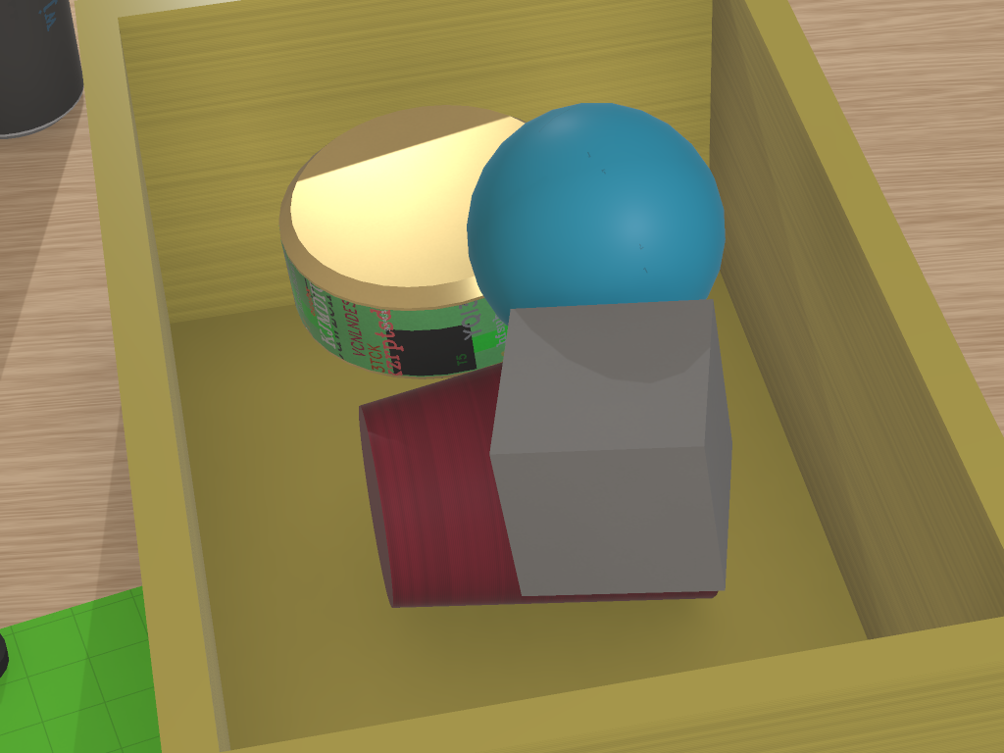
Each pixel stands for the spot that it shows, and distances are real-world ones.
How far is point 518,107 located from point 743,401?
113 millimetres

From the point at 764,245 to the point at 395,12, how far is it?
0.129m

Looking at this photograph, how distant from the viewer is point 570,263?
0.623 metres

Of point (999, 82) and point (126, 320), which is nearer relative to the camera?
point (126, 320)

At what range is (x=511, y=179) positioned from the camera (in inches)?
24.86

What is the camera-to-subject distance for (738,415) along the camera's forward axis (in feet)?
2.505

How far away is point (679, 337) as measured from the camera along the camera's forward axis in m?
0.607

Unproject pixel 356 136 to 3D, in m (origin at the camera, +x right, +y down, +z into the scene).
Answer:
(-0.042, -0.069, 0.724)

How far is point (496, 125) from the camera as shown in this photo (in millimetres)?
721

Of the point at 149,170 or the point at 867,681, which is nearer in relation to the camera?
the point at 867,681

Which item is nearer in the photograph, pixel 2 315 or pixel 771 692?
pixel 771 692

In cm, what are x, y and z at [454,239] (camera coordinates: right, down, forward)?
(-1.3, -3.7, 68.8)

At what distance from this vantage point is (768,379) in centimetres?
76.8

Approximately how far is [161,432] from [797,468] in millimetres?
225

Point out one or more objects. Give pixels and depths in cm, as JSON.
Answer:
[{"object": "can", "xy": [395, 243], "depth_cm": 68.9}]

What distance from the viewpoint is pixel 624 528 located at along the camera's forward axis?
1.972ft

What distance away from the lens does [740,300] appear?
78.9 centimetres

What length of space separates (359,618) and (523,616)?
1.81 inches
